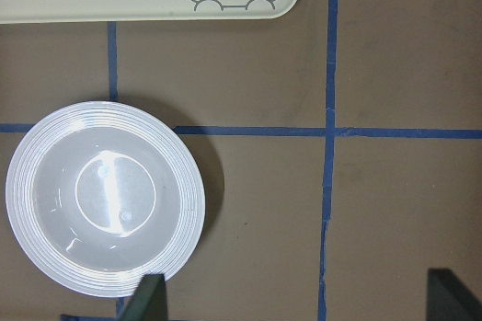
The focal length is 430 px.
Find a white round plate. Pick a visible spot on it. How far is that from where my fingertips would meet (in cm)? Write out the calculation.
Where the fingertips would meet: at (293, 280), depth ≈ 16.0 cm
White round plate: at (106, 197), depth ≈ 49.8 cm
Forward = object depth − fingertip depth = 49.8 − 16.0 = 33.8 cm
Right of the fingertips ≈ -19.3 cm
Down from the fingertips ≈ 2.5 cm
Total distance = √(forward² + right² + down²) = √(33.8² + (-19.3)² + 2.5²) = 39.0 cm
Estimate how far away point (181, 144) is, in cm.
45.9
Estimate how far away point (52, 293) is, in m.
0.524
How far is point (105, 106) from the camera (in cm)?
45.7
